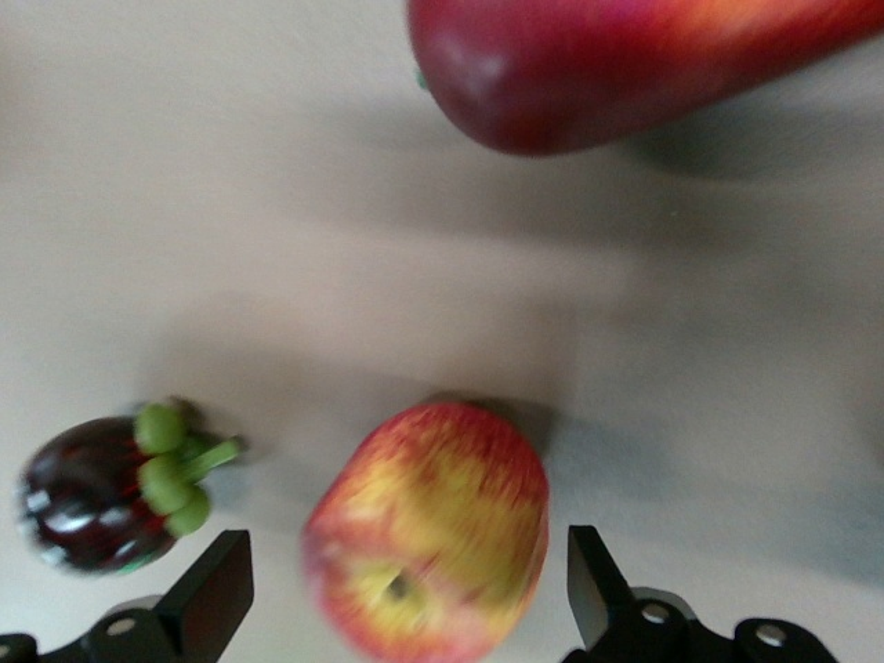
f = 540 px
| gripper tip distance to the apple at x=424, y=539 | 2.8 cm |
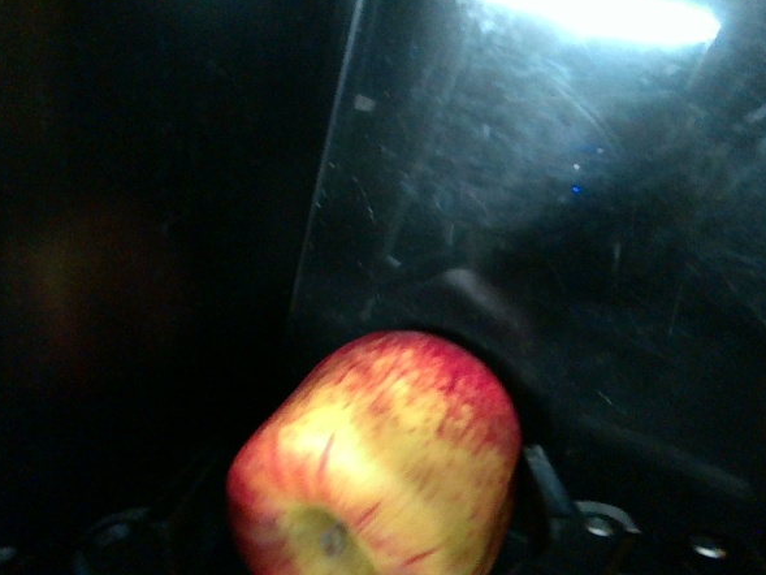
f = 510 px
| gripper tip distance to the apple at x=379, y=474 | 5.7 cm |
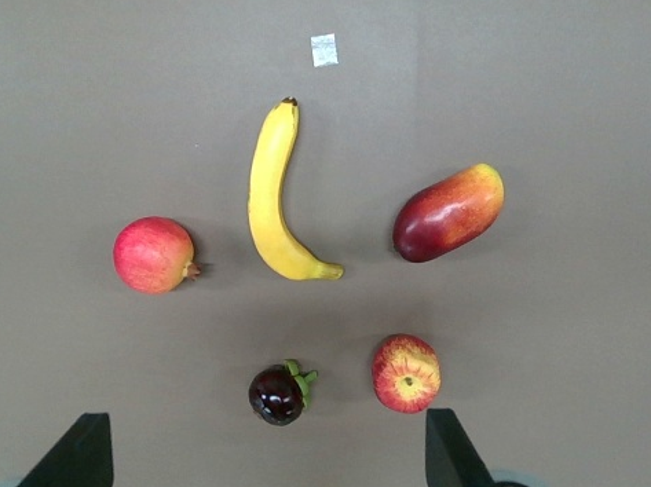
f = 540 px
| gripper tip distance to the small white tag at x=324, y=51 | 43.5 cm |
